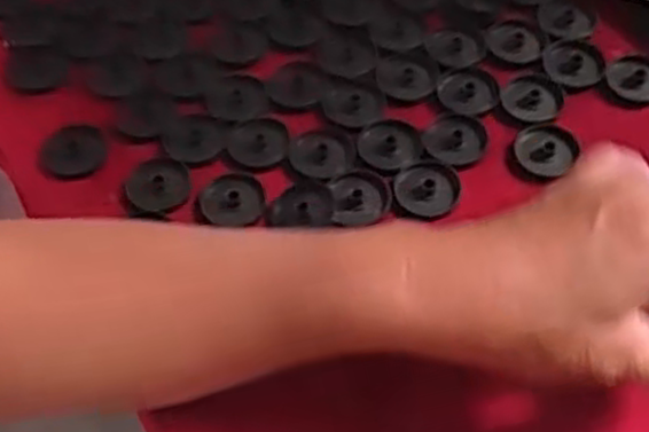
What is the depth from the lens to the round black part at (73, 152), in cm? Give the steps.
Edges: (39, 152), (108, 152)
Physical size across the view ≈ 3.7 cm
Size in the image = 108 − 39 = 69 px
Focal length ≈ 850 px
Distance from the camera = focal length × physical size ÷ size in the image = 850 × 3.7 ÷ 69 = 45.6 cm
